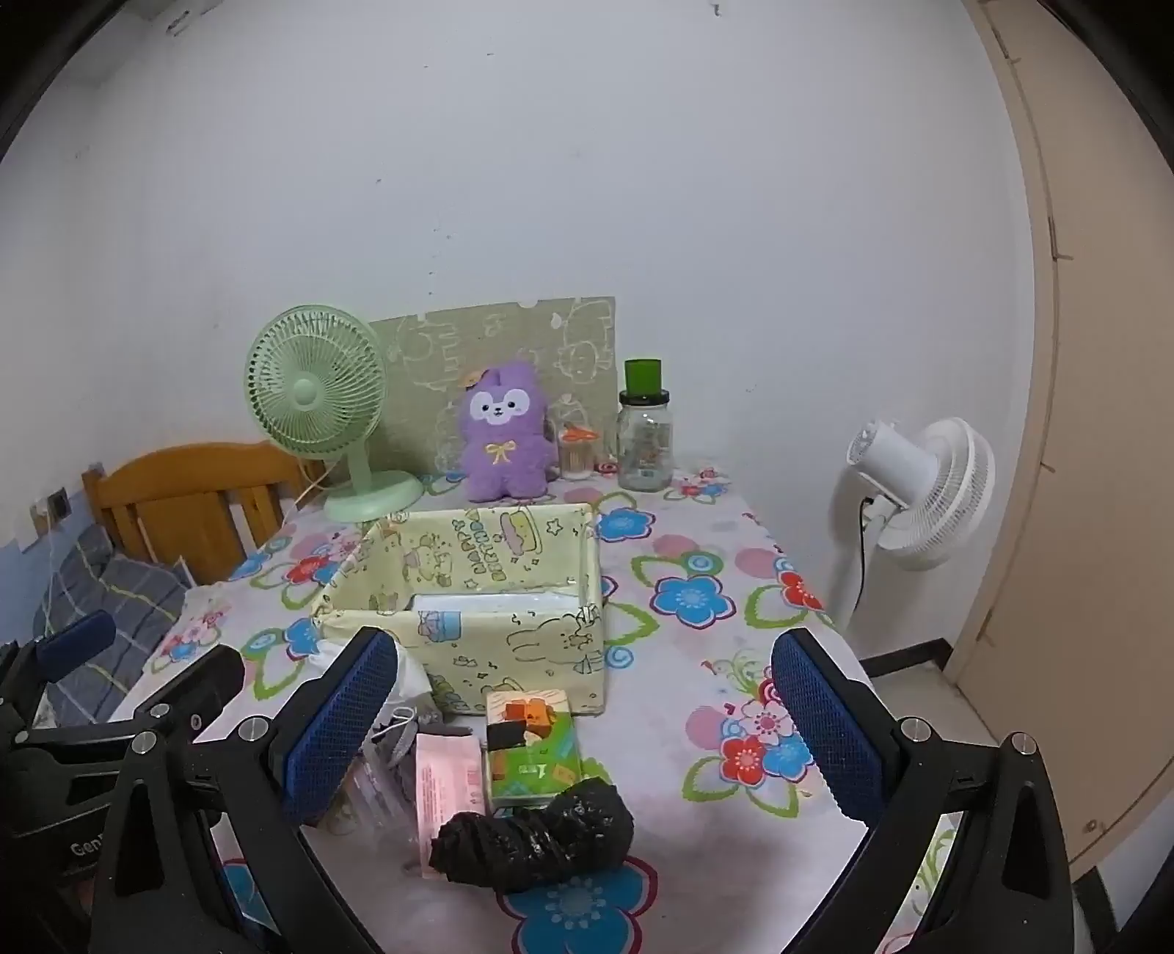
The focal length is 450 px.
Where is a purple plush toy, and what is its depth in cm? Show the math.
Position in the image: (507, 455)
Opposite edges: (462, 433), (544, 428)
Size in pixels = sqrt((544 - 462)^2 + (433 - 428)^2) = 82 px
Real size: about 12.2 cm
Distance from the camera = focal length * real size / size in pixels = 450 * 12.2 / 82 = 67.0 cm
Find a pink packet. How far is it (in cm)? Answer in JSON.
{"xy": [450, 787], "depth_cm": 21.3}
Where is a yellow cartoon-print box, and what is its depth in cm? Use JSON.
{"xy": [491, 594], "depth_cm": 41.5}
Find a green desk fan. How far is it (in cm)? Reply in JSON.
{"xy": [315, 372], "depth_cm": 48.4}
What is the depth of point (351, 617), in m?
0.25
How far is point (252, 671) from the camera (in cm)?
32.1
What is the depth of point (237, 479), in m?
0.73
